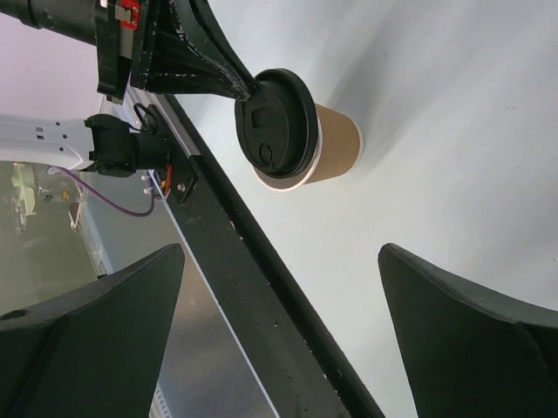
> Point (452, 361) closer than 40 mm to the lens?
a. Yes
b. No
b
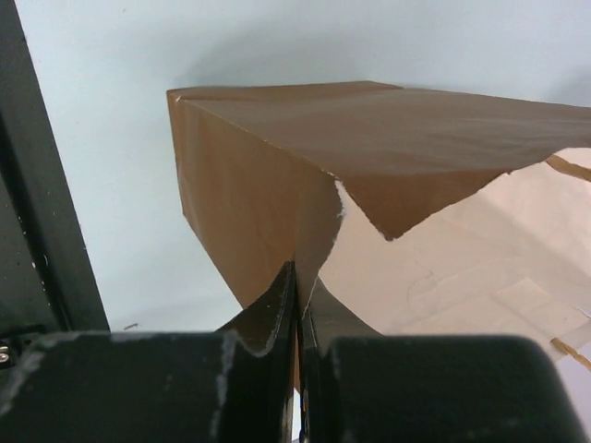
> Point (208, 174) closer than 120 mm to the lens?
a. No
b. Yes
a
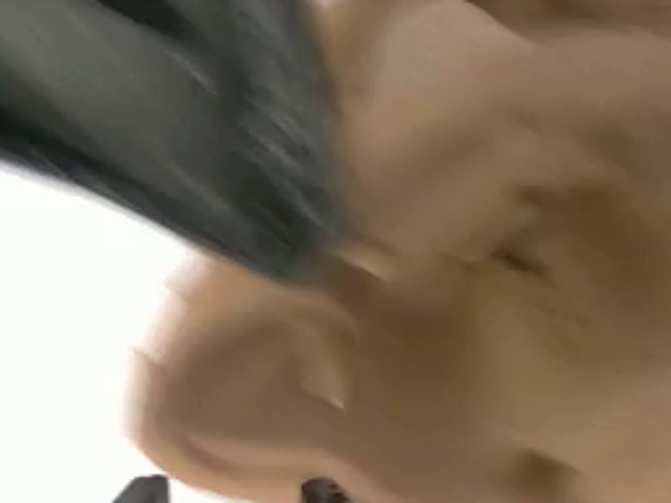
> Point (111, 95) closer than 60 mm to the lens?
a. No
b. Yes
a
